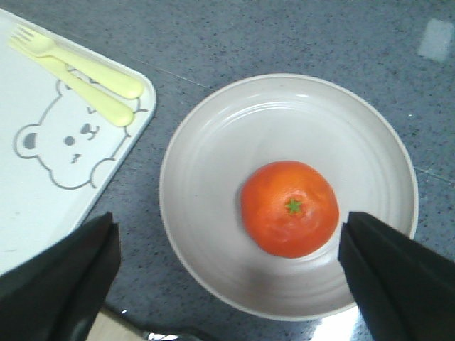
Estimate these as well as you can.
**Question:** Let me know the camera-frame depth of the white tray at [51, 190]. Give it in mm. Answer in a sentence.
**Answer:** The z-distance from the camera to the white tray at [51, 190] is 313 mm.

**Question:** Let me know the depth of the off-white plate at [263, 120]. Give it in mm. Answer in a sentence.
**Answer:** The z-distance from the camera to the off-white plate at [263, 120] is 315 mm.

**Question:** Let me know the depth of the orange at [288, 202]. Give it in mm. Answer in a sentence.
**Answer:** The z-distance from the camera to the orange at [288, 202] is 235 mm.

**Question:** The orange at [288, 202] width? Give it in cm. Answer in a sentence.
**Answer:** Measured across, the orange at [288, 202] comes to 6.9 cm.

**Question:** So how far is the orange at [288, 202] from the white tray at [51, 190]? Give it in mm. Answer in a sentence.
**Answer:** From the orange at [288, 202] to the white tray at [51, 190] it is 212 mm.

